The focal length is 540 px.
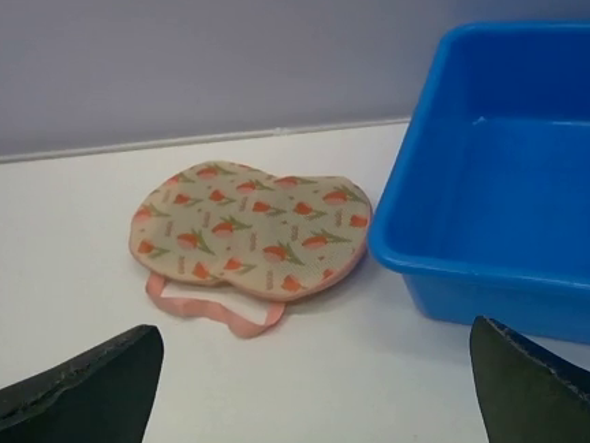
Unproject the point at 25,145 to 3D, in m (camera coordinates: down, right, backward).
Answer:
(-0.132, -0.474, -0.993)

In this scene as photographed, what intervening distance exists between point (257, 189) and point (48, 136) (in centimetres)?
49.3

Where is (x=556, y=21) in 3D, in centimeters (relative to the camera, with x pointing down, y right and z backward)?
(-24.1, 31.5, -64.4)

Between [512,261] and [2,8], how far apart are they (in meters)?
0.756

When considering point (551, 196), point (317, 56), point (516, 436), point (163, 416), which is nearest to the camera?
point (516, 436)

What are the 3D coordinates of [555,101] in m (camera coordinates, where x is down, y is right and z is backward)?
(-0.154, 0.335, -0.683)

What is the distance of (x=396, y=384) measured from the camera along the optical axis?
1.637 ft

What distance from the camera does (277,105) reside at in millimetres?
828

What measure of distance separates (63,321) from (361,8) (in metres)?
0.533

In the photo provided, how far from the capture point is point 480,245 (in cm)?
59.2

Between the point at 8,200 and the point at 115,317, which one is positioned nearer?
the point at 115,317

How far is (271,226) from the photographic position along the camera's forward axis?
2.039 ft

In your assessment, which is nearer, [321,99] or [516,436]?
[516,436]

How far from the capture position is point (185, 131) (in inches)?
35.38

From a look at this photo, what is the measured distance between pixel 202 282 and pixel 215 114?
33.8 centimetres

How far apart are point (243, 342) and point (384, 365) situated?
0.155 m

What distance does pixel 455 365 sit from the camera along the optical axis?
1.629 feet

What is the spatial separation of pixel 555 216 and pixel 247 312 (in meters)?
0.363

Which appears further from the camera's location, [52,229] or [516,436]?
[52,229]

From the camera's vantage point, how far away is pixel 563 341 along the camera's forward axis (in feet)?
1.576

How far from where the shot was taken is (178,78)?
0.826m

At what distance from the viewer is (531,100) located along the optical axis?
27.31 inches

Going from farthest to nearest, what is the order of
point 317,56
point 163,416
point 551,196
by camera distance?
point 317,56 → point 551,196 → point 163,416
